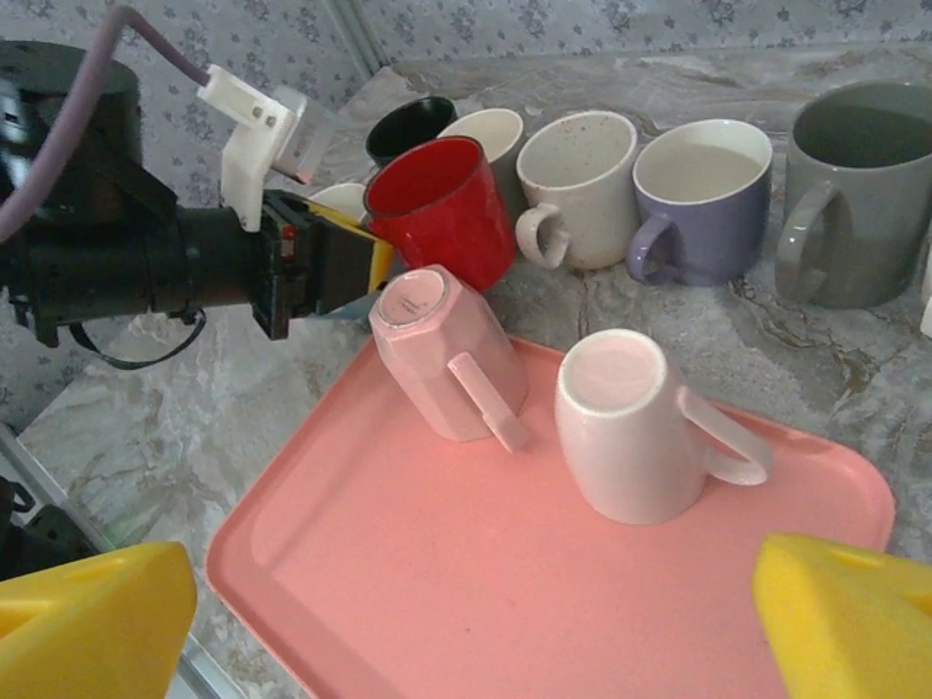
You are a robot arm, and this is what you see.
**If things can only be pushed rightward in the camera's view, which of the white mug at x=577, y=160 or the red mug at x=434, y=204 should be pushed to widen the gap between them?
1. the red mug 2. the white mug**
2

**Approaching the red mug at x=434, y=204 to sweep it apart from the white mug at x=577, y=160: come at it from the left or right, in camera terms?
1. left 2. right**
2

**In a camera frame with z pointing forward, is the z-offset from the white mug at x=577, y=160 to the pink cup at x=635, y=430 negative or positive?
1. negative 2. positive**
1

**With only rightward moves allowed in the camera's view, which of the pink cup or the pink mug at x=447, y=353 should be moved to close the gap between them?
1. the pink cup 2. the pink mug**
2

**If a detector's box slid from the pink cup onto the pink mug at x=447, y=353 by mistake, did it slide right or left?
1. left 2. right**
1

